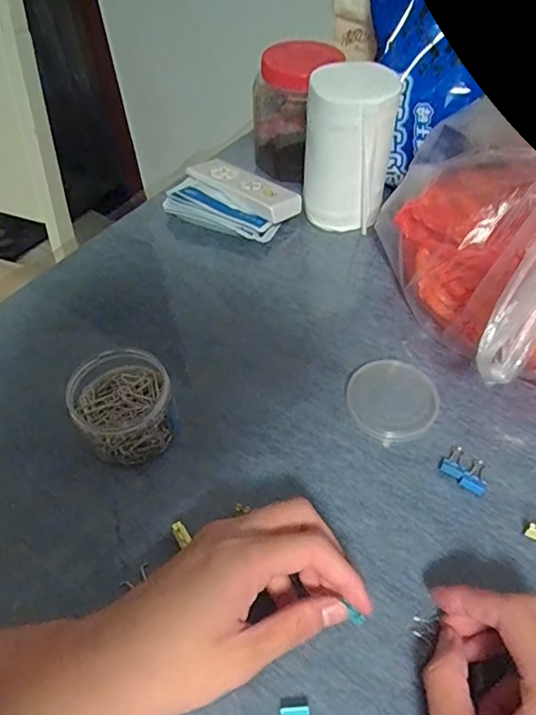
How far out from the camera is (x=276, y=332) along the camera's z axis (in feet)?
1.44

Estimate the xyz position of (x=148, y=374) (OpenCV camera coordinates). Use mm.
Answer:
(-88, 13, 367)

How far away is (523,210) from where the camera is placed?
0.35 m

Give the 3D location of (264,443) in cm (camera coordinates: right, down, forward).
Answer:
(-0.2, 6.3, 36.6)

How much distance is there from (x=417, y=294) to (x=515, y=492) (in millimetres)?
175

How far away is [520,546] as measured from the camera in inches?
12.54

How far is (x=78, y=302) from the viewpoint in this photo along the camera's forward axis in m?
0.45

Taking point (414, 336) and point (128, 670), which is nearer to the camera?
point (128, 670)

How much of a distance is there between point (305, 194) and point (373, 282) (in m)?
0.12

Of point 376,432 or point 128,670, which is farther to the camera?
point 376,432

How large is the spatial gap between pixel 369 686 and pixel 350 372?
21.4 cm

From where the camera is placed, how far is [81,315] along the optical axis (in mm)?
444

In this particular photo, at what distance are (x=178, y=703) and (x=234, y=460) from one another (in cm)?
15.4

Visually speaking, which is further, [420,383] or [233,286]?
[233,286]

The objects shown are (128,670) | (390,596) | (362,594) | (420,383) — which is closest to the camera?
(128,670)

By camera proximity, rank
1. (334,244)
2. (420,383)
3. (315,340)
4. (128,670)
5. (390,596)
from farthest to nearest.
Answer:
(334,244), (315,340), (420,383), (390,596), (128,670)

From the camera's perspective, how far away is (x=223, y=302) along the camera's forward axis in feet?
1.51

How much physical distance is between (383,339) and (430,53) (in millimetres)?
293

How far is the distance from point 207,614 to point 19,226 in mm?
1767

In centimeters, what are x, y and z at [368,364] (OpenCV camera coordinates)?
(8.1, 0.6, 40.2)

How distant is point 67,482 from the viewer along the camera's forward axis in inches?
13.84

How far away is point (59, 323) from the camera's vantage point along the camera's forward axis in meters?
0.43

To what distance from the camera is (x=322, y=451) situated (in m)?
0.36
